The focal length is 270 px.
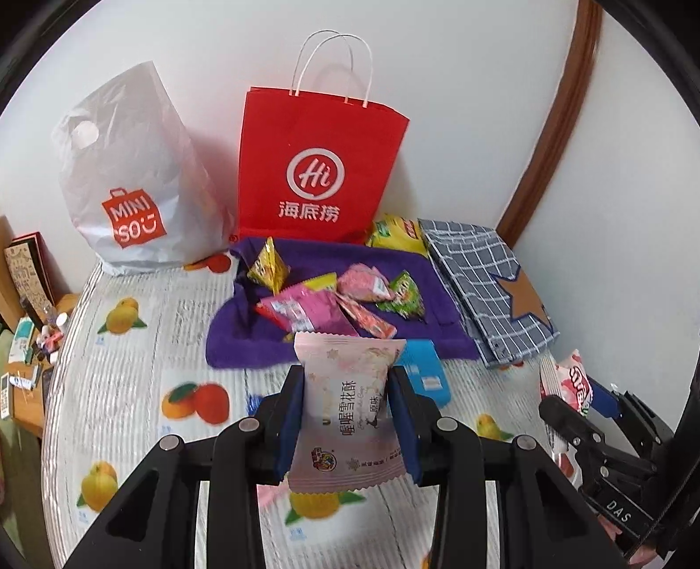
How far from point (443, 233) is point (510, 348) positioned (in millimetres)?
283

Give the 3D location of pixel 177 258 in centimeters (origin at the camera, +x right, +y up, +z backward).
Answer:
(-27.2, 4.5, -36.6)

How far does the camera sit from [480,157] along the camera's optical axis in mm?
550

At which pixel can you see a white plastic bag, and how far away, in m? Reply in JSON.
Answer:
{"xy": [130, 182], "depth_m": 0.241}

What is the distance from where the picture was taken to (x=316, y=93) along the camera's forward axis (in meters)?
0.364

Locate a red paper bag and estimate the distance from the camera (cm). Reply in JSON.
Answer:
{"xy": [315, 169], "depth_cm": 37.1}

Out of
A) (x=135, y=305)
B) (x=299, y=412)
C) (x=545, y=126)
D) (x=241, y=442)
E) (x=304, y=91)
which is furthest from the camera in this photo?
(x=545, y=126)

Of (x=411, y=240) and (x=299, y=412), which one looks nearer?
(x=299, y=412)

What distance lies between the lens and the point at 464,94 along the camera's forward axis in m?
0.431

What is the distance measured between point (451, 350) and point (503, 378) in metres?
0.124

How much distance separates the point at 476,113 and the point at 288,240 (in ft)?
1.601

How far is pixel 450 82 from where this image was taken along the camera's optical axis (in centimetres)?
40.7

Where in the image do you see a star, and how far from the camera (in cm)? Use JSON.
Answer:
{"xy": [523, 297], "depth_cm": 51.4}

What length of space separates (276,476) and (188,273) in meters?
0.402

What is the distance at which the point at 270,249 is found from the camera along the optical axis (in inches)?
12.98

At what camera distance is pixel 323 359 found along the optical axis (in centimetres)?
11.9

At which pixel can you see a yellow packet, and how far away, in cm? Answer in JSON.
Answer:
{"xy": [395, 228], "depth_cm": 53.5}

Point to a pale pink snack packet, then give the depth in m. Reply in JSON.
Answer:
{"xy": [346, 412], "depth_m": 0.103}

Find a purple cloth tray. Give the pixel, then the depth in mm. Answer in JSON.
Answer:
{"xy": [244, 342], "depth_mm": 283}

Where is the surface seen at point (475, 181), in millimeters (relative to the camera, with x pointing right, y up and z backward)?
(313, 262, -595)

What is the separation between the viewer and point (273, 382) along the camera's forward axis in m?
0.296

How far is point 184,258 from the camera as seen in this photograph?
14.80 inches
